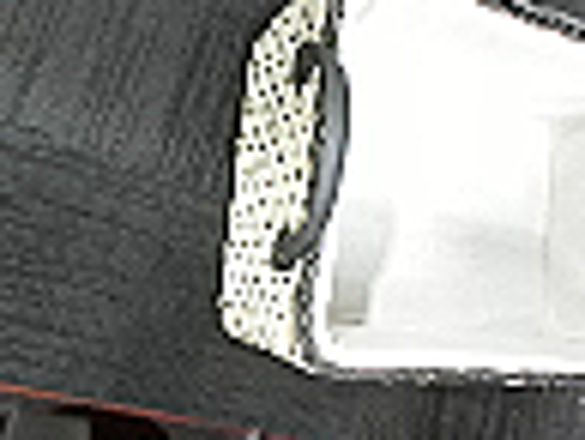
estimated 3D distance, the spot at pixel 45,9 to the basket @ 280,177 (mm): 241
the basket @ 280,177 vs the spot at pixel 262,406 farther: spot at pixel 262,406
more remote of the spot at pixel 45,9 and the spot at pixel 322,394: spot at pixel 322,394
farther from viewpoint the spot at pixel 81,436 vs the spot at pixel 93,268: spot at pixel 93,268
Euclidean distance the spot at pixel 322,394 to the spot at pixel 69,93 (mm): 350
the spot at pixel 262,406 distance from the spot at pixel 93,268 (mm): 194
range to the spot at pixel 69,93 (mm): 452
